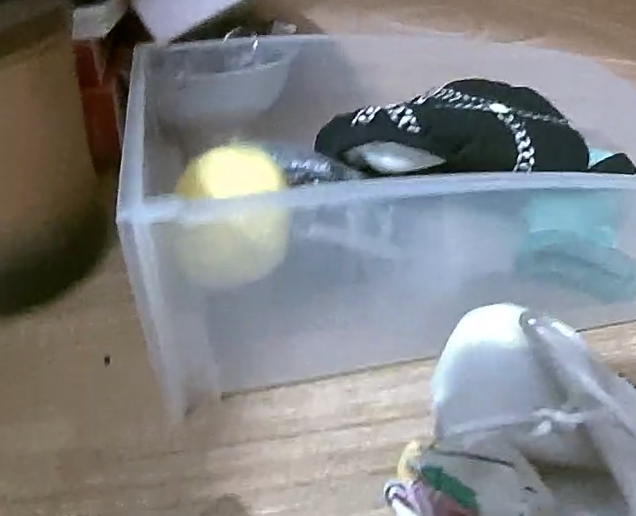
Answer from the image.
**What's the range from the camera to pixel <50, 292> in m? Answer in JSON.**
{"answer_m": 0.207}

**Which sits in front relative to the camera, pixel <386, 294> or pixel <359, 157>? Answer in JSON.**
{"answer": "pixel <386, 294>"}

**Find the distance between pixel <255, 179> and the camera. (Unit: m) Answer in JSON.**
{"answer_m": 0.173}

**Along the viewing direction, how far away is pixel <481, 338> in m? Answer in JSON.**
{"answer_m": 0.146}

**What depth would a depth sensor at the camera report for pixel <511, 253> in m? Answer in JSON.**
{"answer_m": 0.166}

**Please tell me the depth of pixel <194, 346> as seen from the camera. (Unit: m) Answer in JSON.**
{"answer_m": 0.151}

